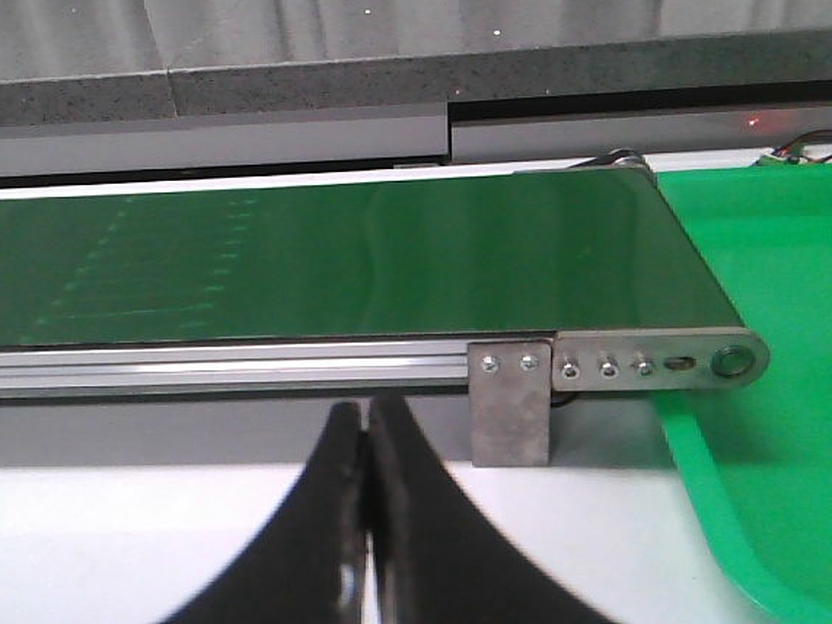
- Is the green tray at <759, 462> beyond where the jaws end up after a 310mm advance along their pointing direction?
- No.
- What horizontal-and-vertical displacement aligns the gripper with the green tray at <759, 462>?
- Right 163mm / down 113mm.
